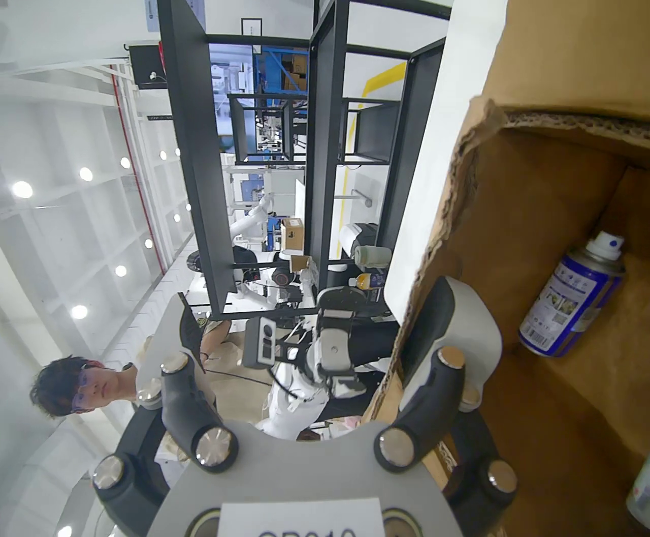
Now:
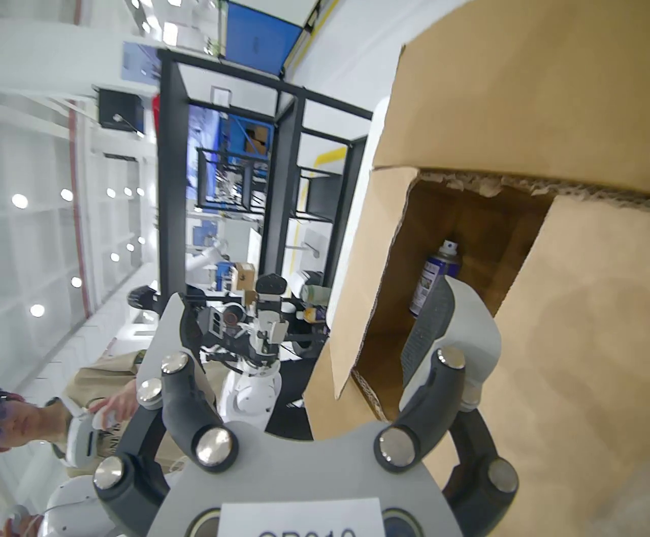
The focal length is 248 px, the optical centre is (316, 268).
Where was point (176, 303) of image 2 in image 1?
on the gripper
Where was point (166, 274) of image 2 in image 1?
[205, 245]
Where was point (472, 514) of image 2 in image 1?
on the gripper
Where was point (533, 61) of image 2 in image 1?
out of view
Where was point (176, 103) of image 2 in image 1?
[186, 40]
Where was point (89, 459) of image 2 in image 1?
hidden
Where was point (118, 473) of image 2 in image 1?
on the gripper
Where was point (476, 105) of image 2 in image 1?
out of view
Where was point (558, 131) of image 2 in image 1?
out of view
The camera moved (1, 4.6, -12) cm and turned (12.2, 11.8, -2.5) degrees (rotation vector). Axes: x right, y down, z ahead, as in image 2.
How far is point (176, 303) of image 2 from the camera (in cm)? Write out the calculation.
Same point in image 1: it moves with the camera, so can't triangulate
Depth ≈ 10.5 cm
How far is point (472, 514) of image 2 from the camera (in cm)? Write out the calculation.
Same point in image 1: it moves with the camera, so can't triangulate
Depth ≈ 6.0 cm
